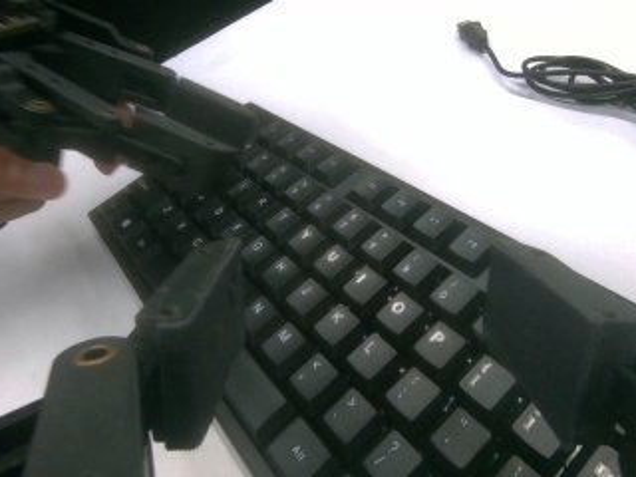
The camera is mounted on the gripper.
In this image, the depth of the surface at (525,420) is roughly 12.4 cm.
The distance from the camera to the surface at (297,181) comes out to 22.7 cm.
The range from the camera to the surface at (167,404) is 7.0 cm.
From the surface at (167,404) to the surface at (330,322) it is 9.8 cm.
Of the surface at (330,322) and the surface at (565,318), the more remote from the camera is the surface at (330,322).
